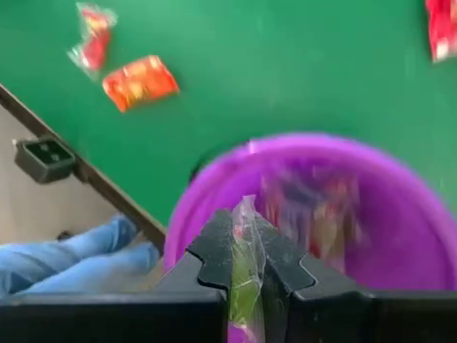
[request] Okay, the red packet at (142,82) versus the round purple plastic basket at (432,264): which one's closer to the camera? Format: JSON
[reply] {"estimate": "round purple plastic basket"}
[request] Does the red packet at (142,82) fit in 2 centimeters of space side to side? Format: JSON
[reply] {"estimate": false}
